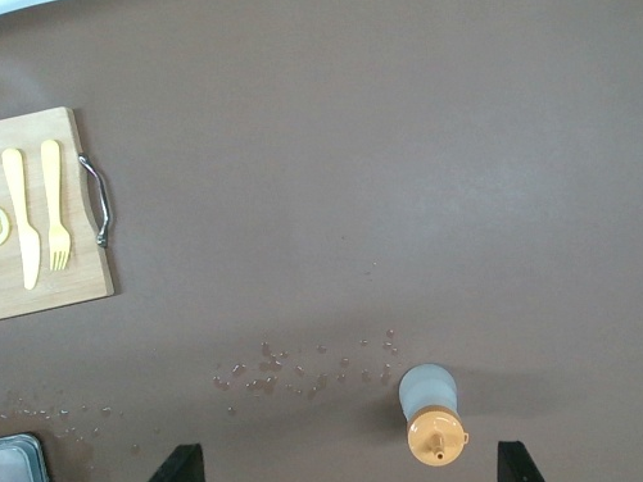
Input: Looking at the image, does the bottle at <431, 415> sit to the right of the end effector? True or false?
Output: True.
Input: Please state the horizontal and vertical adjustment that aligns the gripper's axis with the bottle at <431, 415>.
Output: Right by 5.7 centimeters, down by 11.2 centimeters.
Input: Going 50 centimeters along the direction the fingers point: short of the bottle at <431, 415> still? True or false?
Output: False.
